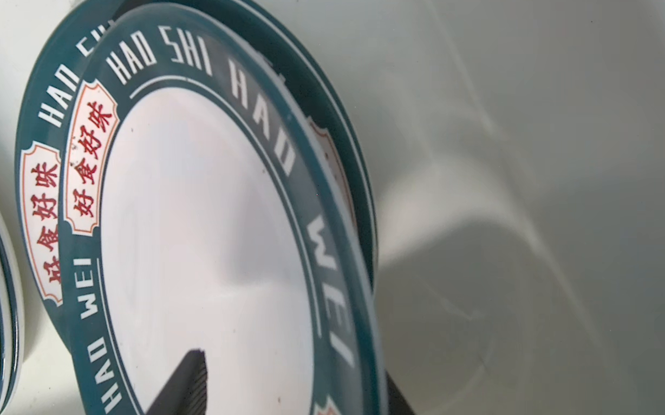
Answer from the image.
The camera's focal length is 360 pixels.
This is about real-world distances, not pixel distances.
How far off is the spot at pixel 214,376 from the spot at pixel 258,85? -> Around 0.112 metres.
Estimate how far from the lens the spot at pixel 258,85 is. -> Around 0.083 metres.
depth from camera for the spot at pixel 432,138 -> Around 0.122 metres.
